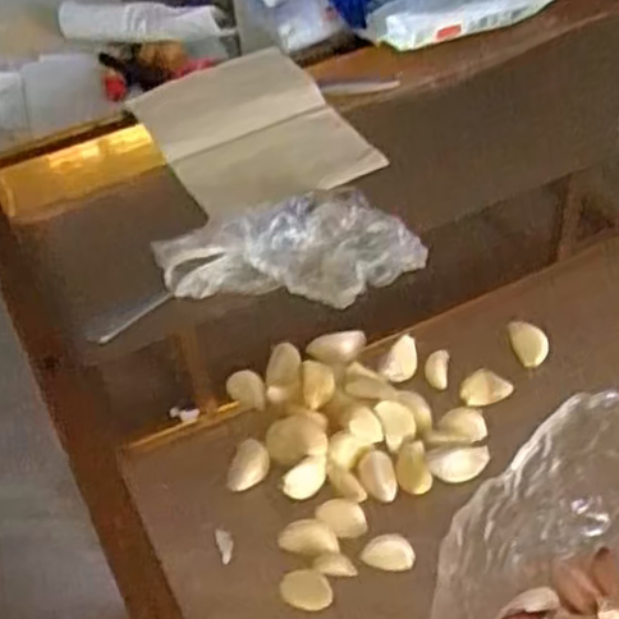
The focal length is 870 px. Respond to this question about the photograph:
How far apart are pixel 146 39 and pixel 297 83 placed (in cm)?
21.7

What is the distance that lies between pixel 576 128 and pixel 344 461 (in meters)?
0.588

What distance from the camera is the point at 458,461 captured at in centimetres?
41.2

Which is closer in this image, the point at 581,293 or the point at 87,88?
the point at 87,88

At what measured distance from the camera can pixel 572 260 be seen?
105.2 cm

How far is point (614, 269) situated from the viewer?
104.3 cm

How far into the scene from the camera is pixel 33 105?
807 millimetres

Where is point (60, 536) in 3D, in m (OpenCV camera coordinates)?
(-0.257, 0.234, 0.881)

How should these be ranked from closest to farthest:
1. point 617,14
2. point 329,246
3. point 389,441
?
point 389,441, point 329,246, point 617,14

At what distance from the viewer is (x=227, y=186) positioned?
60.6cm

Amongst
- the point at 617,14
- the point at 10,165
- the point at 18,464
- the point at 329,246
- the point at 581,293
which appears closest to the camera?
the point at 329,246

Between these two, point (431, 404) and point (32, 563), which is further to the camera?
point (32, 563)

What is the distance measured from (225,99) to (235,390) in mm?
262

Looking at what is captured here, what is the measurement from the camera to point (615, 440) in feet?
1.185

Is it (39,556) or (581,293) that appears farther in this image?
(581,293)

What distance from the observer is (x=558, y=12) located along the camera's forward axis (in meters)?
0.752

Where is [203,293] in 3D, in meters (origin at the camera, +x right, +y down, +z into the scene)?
(-0.062, -0.008, 0.523)

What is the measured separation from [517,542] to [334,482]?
94 millimetres

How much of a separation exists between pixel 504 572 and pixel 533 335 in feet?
0.488

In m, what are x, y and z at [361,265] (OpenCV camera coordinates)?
(0.031, -0.025, 0.531)

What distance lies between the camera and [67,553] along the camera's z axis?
876 mm

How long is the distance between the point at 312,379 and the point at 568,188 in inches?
26.22

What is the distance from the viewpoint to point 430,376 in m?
0.456
